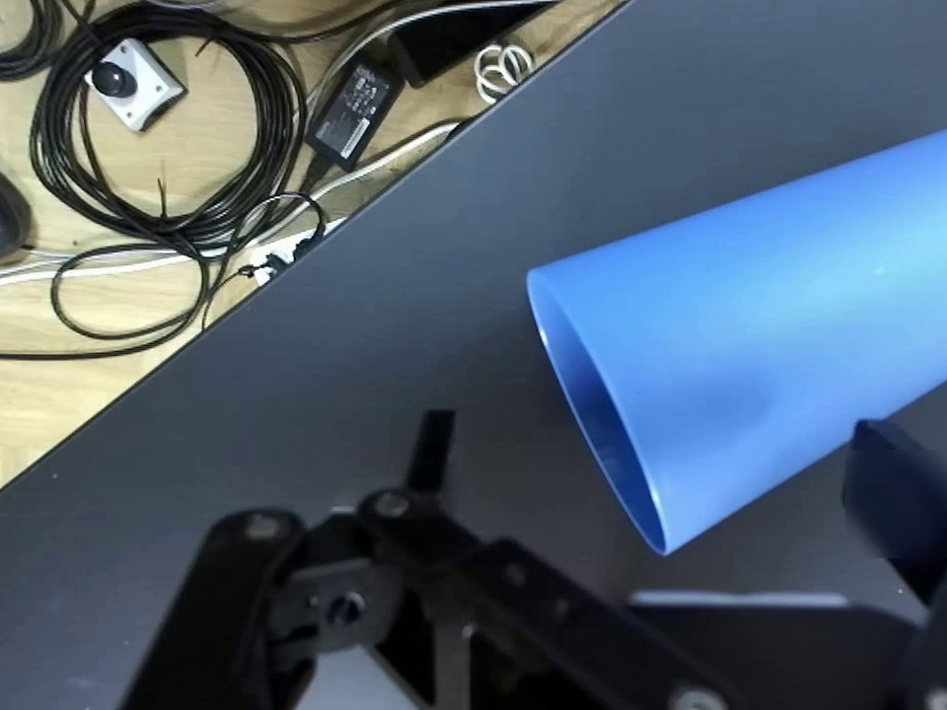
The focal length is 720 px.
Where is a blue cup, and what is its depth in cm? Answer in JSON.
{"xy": [751, 326], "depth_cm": 17.7}
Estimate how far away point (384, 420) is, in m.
0.252
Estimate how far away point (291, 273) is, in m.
0.242
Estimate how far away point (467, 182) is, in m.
0.239
